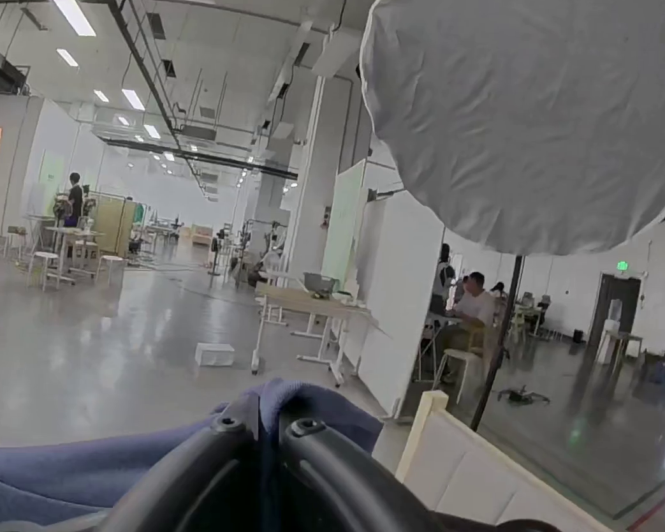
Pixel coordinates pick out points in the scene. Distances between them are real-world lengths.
distance from the spot at pixel (556, 124) to the spot at pixel (305, 7) is roughly 5.6 m
The spot at pixel (556, 124) sits 0.7 m from the camera.
From where the picture was taken, the spot at pixel (291, 265) is about 5.7 m away.
When the spot at pixel (305, 7) and the spot at pixel (259, 118) are compared by camera distance, the farther is the spot at pixel (259, 118).
The spot at pixel (296, 117) and the spot at pixel (406, 414) are 5.9 m apart.
The 3D distance between the spot at pixel (291, 265) and the spot at pixel (160, 73) comes to 4.9 m.
From the lens, the spot at pixel (406, 414) is about 2.7 m away.
The range from the camera to the spot at pixel (296, 117) is 6.8 m.
